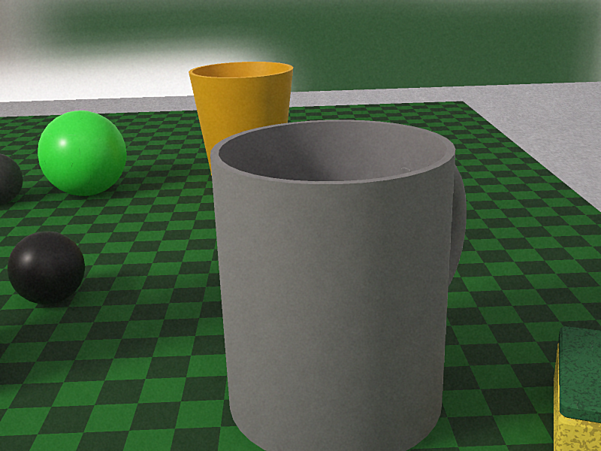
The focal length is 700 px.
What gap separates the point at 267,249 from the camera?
0.233 m

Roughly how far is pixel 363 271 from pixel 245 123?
32.7 centimetres

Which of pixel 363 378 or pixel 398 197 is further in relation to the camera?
pixel 363 378

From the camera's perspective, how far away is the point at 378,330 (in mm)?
239

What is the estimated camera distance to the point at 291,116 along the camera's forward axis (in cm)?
80.8

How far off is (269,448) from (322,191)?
0.352 feet

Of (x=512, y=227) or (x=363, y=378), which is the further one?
(x=512, y=227)

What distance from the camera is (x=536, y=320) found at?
0.354m

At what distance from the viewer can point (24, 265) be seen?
364 mm

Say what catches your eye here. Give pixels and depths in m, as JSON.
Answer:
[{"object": "mug", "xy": [336, 280], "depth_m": 0.230}]

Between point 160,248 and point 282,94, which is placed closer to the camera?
point 160,248

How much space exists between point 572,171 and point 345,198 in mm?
2917

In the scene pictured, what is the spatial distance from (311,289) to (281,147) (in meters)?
0.086

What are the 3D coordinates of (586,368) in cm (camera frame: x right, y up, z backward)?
(10.8, -5.4, -26.4)

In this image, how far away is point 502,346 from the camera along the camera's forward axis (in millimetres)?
332

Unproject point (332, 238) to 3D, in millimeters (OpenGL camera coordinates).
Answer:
(10, -4, -225)

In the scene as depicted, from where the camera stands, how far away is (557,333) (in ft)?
1.120

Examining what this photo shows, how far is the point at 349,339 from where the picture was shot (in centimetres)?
23.8
